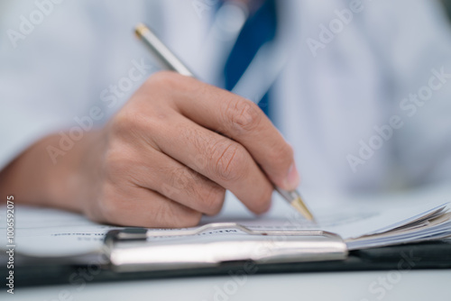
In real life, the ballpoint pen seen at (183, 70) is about 12.8 centimeters long.
